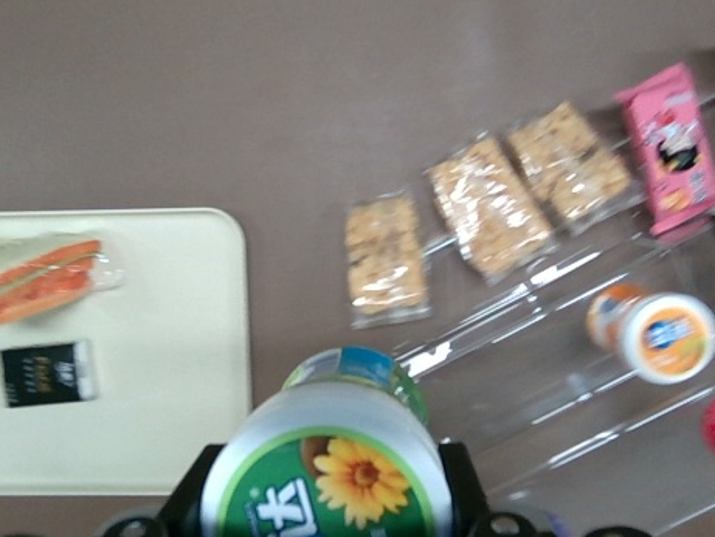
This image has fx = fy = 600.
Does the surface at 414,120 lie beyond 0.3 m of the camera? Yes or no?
yes
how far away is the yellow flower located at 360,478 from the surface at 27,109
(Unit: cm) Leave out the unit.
55.9
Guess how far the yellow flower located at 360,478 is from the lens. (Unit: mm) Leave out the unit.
124
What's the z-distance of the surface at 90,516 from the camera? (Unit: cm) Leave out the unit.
57.4
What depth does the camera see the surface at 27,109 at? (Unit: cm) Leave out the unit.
55.3
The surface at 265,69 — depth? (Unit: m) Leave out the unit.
0.535
